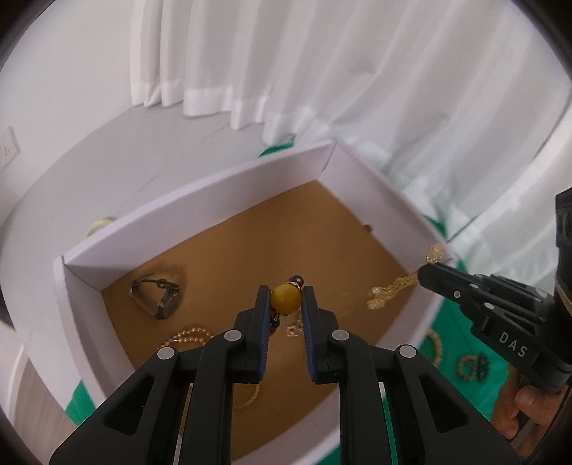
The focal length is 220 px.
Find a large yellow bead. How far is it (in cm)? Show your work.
Position in the image: (286, 296)
Opposite edges: (286, 282), (286, 314)
Size in the image = 314 - 282 = 32 px
Real size: about 1.8 cm
Distance = focal length * real size / size in the image = 220 * 1.8 / 32 = 12.4 cm
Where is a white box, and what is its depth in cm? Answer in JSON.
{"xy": [203, 204], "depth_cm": 27.3}
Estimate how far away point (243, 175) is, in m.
0.285
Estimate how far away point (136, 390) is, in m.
0.047
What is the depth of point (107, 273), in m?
0.219
